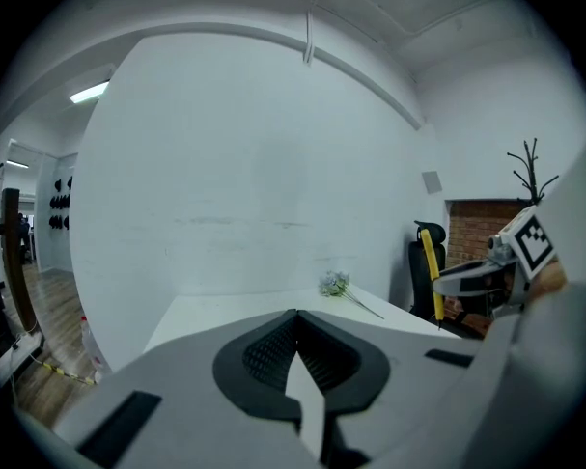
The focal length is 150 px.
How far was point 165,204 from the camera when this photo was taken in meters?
0.42

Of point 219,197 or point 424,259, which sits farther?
point 424,259

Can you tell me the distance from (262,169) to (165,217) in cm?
40.0

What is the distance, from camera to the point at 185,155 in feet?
1.41

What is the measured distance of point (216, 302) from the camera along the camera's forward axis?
45.8 cm

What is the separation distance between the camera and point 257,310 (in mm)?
448

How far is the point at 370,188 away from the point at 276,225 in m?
0.58

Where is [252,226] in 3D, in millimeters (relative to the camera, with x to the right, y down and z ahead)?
(-154, -31, 543)

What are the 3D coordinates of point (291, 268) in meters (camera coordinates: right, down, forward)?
(-0.009, 0.147, 0.612)

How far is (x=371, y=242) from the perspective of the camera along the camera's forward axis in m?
0.79

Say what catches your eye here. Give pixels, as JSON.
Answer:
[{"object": "knife", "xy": [431, 272]}]

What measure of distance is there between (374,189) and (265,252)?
704 mm

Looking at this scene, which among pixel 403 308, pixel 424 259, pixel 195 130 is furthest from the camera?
pixel 403 308

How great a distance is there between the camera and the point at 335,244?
68.9cm

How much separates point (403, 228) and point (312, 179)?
818mm

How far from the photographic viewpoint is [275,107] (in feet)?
1.73

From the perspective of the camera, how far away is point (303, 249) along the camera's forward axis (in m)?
0.63

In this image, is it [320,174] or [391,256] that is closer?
[320,174]
